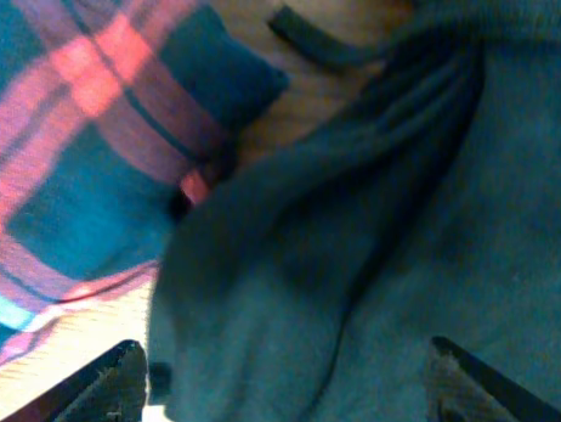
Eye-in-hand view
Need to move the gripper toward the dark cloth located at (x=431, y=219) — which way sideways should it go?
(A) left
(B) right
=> (B) right
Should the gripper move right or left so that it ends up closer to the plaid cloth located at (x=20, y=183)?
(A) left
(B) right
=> (A) left
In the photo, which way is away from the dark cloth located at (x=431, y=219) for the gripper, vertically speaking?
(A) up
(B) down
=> (B) down
